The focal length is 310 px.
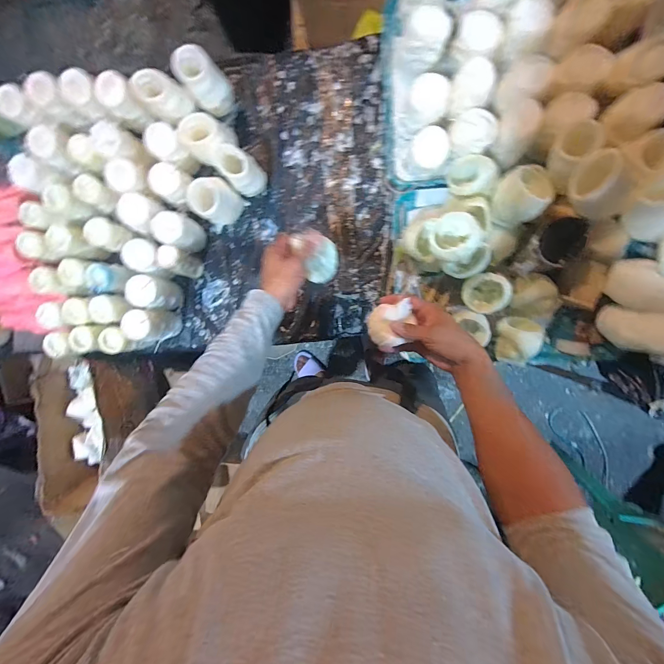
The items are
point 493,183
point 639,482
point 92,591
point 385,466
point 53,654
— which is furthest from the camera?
point 639,482

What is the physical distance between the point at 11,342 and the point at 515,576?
101.1 cm

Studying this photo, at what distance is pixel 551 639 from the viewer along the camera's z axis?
6.59 inches

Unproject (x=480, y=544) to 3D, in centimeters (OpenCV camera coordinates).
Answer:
(10.6, 15.1, 22.2)

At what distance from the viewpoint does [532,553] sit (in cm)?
33.1

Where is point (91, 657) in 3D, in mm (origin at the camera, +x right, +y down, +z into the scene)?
(-121, 163, 156)

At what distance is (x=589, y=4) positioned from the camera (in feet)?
1.519

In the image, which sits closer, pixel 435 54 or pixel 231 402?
pixel 231 402

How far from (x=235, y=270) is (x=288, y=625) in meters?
0.622

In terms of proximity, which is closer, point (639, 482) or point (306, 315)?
point (306, 315)

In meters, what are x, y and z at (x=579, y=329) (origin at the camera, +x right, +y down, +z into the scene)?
(0.480, -0.006, 0.606)

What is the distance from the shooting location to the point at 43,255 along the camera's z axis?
0.615 metres

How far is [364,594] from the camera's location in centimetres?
18.0

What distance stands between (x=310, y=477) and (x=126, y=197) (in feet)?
1.956

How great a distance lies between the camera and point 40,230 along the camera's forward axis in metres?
0.606

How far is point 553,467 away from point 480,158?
1.562 ft

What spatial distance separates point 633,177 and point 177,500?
743 millimetres

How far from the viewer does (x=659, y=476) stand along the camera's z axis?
4.173 ft

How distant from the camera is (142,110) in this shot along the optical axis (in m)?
0.575

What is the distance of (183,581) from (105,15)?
2.086 m

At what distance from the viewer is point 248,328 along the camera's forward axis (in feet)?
1.405

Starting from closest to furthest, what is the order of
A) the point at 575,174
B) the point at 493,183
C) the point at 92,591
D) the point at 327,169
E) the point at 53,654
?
the point at 53,654 < the point at 92,591 < the point at 575,174 < the point at 493,183 < the point at 327,169
